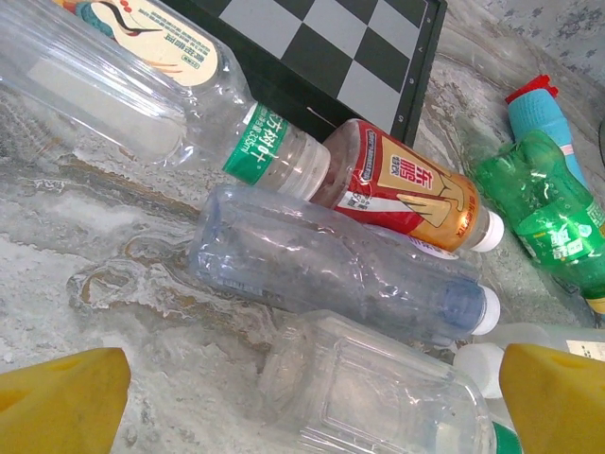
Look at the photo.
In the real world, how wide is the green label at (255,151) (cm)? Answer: 1.9
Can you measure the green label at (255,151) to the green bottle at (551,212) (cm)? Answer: 24.0
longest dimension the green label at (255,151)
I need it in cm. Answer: 3.8
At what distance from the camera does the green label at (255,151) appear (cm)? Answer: 18.2
